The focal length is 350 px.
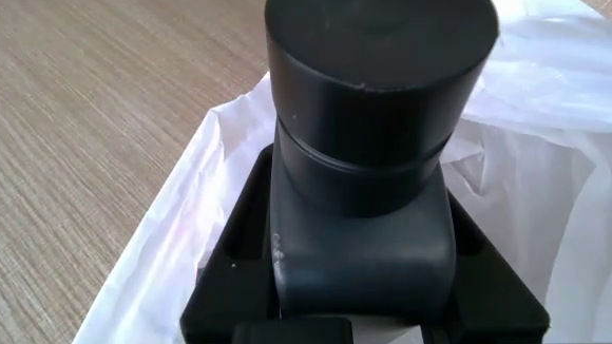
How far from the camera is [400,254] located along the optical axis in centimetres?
6.9

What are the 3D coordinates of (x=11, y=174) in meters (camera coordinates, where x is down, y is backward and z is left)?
(0.002, -0.234, 0.202)

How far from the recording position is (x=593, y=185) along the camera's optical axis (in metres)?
0.25

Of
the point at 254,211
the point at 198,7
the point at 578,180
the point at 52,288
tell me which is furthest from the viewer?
the point at 198,7

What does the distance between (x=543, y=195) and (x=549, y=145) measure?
4.2 centimetres

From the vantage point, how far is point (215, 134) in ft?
0.65

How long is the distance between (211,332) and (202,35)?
29.9 centimetres

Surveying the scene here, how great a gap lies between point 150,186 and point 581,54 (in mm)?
313

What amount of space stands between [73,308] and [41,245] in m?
0.05

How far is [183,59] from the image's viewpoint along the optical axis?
0.29 m

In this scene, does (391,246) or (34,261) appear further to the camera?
(34,261)

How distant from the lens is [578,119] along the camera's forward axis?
0.838ft

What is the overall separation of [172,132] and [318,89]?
23.7 cm

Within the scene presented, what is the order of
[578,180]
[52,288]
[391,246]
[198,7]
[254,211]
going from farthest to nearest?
[198,7], [578,180], [52,288], [254,211], [391,246]

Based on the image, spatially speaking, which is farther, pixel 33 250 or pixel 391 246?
pixel 33 250

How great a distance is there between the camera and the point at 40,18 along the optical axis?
0.986ft

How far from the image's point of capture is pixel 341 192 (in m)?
0.07

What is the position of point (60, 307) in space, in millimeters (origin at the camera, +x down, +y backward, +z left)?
(79, -200, 144)

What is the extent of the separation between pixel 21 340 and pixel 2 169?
0.12 metres

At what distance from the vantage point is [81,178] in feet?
0.78

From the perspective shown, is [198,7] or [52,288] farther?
[198,7]

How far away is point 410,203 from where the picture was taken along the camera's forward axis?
0.240 ft

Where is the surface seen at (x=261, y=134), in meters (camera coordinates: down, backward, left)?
(-0.022, -0.199, 0.026)
